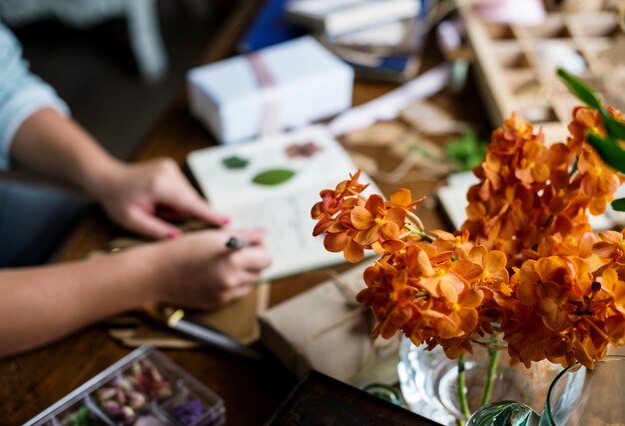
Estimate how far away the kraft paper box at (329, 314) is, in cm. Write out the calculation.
Opposite edges: (259, 317), (396, 378)
Physical size ≈ 14.3 cm
Apparent size = sqrt((396 - 259)^2 + (378 - 317)^2) = 150 px
Focal length ≈ 690 px
Distance from the camera = focal length * physical size / apparent size = 690 * 14.3 / 150 = 65.8 cm
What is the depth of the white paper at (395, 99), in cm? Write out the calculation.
Opposite edges: (329, 132), (450, 72)
Physical size ≈ 20.9 cm
Apparent size = sqrt((450 - 329)^2 + (132 - 72)^2) = 135 px
Distance from the camera = focal length * physical size / apparent size = 690 * 20.9 / 135 = 106.8 cm
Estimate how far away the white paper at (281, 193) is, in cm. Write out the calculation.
Opposite edges: (205, 198), (355, 165)
Physical size ≈ 20.4 cm
Apparent size = sqrt((355 - 205)^2 + (198 - 165)^2) = 154 px
Distance from the camera = focal length * physical size / apparent size = 690 * 20.4 / 154 = 91.4 cm
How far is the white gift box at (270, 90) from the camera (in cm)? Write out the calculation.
Opposite edges: (193, 113), (352, 68)
Physical size ≈ 24.3 cm
Apparent size = sqrt((352 - 193)^2 + (113 - 68)^2) = 165 px
Distance from the camera = focal length * physical size / apparent size = 690 * 24.3 / 165 = 101.6 cm
